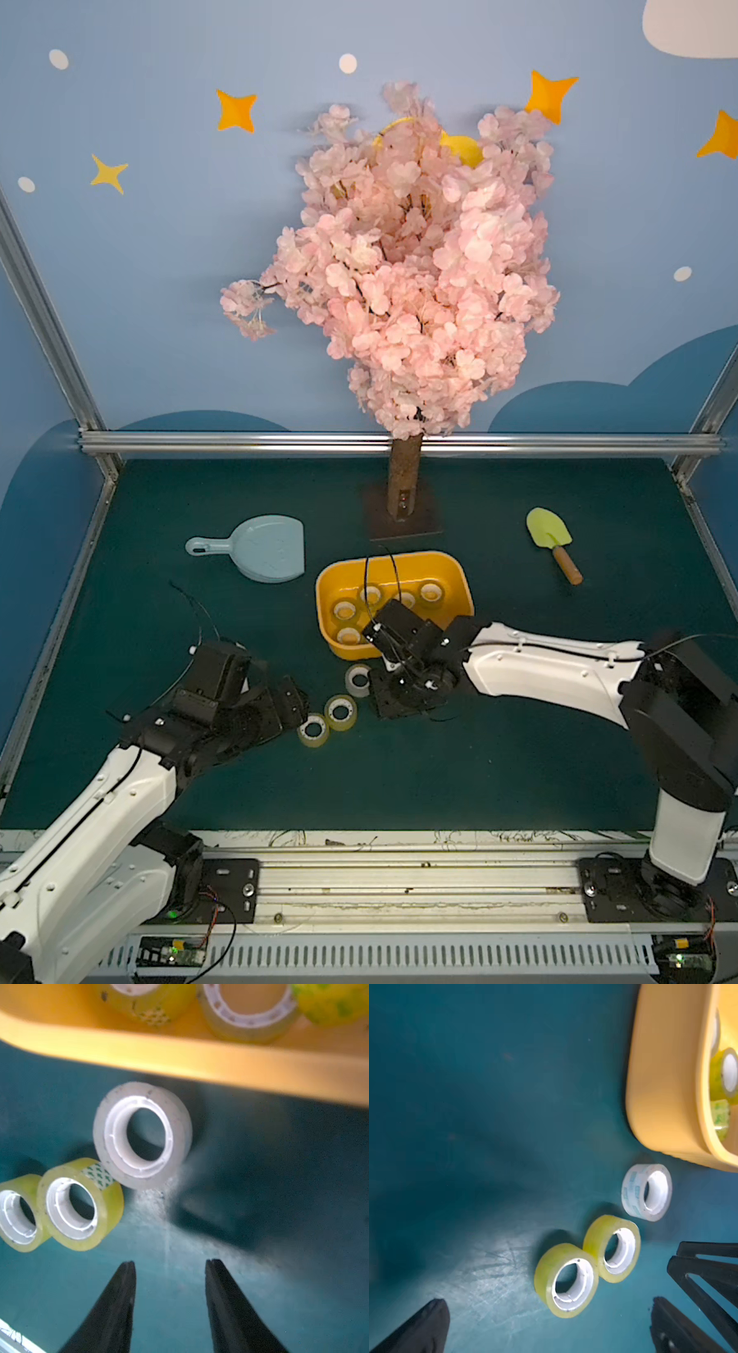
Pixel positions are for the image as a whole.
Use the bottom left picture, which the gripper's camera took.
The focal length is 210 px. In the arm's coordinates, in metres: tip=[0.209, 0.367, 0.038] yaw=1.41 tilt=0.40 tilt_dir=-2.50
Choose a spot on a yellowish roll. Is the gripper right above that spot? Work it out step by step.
Yellowish roll: pixel (79, 1204)
Going straight down, the gripper lands at: (179, 1247)
Error right in the image ~ -0.067 m
Error up in the image ~ 0.017 m
Image right, in the arm's axes = (cos(yaw), sin(yaw)) = (cos(1.41), sin(1.41)) = (0.160, 0.987)
Image up, in the arm's axes = (-sin(yaw), cos(yaw)) = (-0.987, 0.160)
Move = error right * image right + error up * image up = -0.067 * (0.160, 0.987) + 0.017 * (-0.987, 0.160) = (-0.027, -0.063) m
New position = tip + move = (0.209, 0.367) + (-0.027, -0.063) = (0.182, 0.304) m
Distance to move = sqrt((-0.027)**2 + (-0.063)**2) = 0.069 m
Lined up (within 0.02 m)? 0.069 >= 0.02, so no
